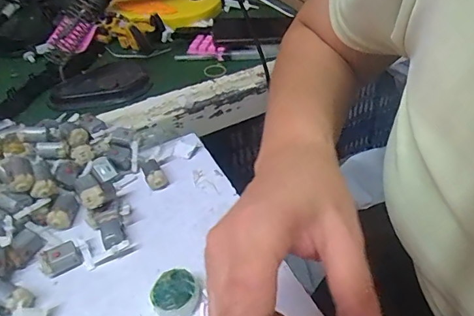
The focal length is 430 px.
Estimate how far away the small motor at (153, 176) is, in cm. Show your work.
Endpoints: (145, 161), (163, 189)
Actual size ≈ 3.2 cm
Size in the image = √((163 − 145)² + (189 − 161)²) = 33 px
Depth = focal length × actual size ÷ size in the image = 430 × 3.2 ÷ 33 = 41.7 cm
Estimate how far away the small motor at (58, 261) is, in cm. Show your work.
Endpoints: (41, 267), (80, 251)
Actual size ≈ 3.4 cm
Size in the image = √((80 − 41)² + (267 − 251)²) = 42 px
Depth = focal length × actual size ÷ size in the image = 430 × 3.4 ÷ 42 = 34.8 cm
